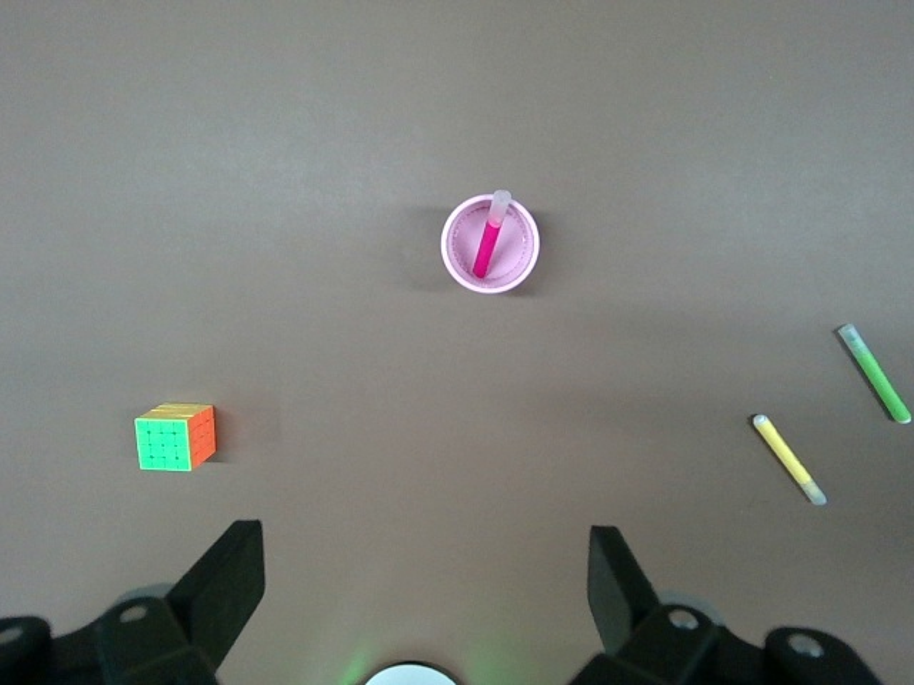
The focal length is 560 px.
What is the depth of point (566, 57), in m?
0.560
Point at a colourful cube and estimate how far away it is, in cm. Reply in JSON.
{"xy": [173, 437], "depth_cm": 60.4}
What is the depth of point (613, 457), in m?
0.643
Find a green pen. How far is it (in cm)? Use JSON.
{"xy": [873, 371], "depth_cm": 60.1}
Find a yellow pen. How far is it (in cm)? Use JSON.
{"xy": [787, 458], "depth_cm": 62.4}
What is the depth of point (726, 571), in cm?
66.4
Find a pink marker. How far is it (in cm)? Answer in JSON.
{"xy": [487, 244], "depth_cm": 54.2}
